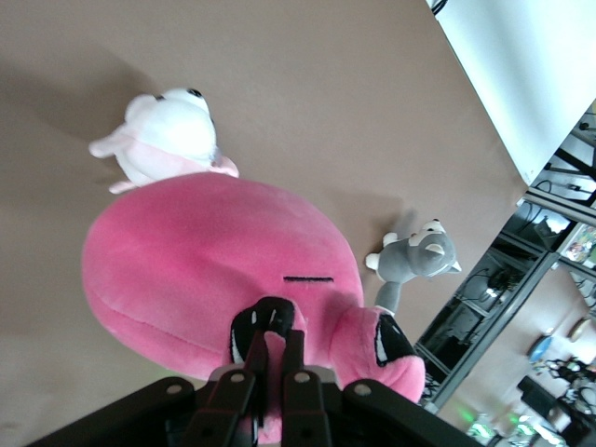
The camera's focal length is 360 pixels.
Need the closer of the spot at [566, 16] and the spot at [148, 285] to the camera. The spot at [148, 285]
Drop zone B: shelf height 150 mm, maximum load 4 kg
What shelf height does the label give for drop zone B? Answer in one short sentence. The shelf height is 150 mm.
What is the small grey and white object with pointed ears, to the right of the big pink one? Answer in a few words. A small stuffed animal
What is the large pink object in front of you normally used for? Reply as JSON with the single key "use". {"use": "playing and cuddling"}
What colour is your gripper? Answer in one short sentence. My gripper is black.
The toy located at [205, 271] and the spot at [425, 28]: which is further from the camera? The spot at [425, 28]
